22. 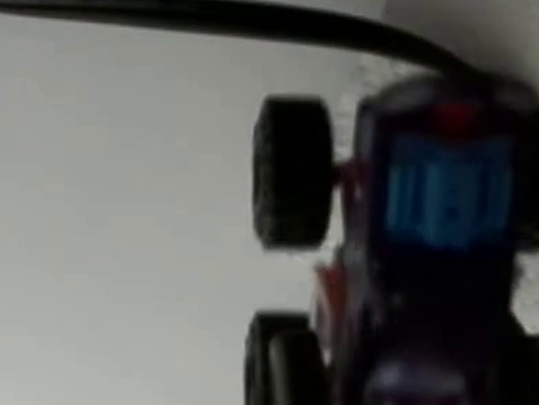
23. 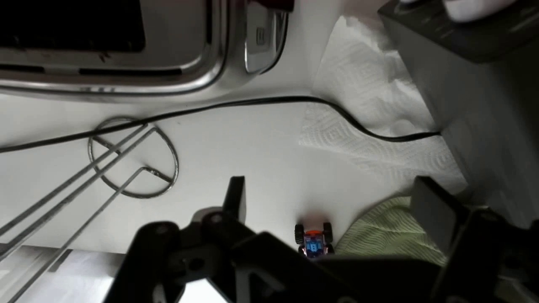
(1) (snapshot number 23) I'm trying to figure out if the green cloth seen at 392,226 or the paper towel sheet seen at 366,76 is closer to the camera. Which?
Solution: paper towel sheet
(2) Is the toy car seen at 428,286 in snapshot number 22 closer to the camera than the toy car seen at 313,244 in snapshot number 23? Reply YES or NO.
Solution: YES
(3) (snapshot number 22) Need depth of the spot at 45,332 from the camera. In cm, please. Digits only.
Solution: 28.4
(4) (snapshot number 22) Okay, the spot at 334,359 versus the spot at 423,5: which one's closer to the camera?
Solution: spot at 334,359
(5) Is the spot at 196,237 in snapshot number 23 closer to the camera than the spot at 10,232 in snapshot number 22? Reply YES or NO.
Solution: YES
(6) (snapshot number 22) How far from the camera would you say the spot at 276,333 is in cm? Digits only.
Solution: 16.8
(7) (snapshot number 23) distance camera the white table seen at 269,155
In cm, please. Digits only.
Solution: 41.1
